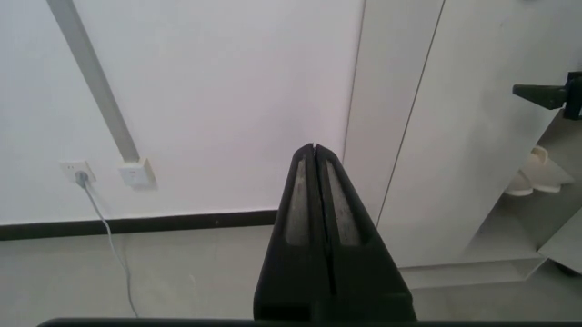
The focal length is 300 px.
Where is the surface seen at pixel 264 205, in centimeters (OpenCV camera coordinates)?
(-6.4, 10.4, 80.1)

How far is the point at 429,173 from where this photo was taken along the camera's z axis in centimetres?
46.5

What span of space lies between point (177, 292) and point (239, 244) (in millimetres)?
188

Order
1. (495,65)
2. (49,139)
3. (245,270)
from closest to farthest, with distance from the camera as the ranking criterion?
1. (495,65)
2. (49,139)
3. (245,270)

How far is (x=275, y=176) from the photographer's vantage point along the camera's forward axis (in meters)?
0.743

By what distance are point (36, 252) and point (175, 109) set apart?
0.580 m

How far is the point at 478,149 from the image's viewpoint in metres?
0.443

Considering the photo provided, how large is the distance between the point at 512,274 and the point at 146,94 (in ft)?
3.351

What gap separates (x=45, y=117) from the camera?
1.926ft

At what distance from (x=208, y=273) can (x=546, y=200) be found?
805mm

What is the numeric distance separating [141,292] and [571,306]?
3.586 ft

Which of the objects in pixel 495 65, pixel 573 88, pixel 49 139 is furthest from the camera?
pixel 49 139

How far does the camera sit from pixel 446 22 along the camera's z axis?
0.310 m

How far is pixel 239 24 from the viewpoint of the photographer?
519mm

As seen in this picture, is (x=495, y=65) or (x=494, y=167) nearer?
(x=495, y=65)

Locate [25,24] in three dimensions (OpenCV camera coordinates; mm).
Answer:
(-432, -236, 484)

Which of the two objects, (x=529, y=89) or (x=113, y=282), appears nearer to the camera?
(x=529, y=89)

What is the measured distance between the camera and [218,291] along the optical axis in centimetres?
72.9

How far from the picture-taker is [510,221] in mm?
742

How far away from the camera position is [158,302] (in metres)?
0.708

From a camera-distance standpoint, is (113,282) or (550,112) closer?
(550,112)

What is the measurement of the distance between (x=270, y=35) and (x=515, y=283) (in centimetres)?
88.7

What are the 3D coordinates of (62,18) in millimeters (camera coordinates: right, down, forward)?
(-365, -241, 476)
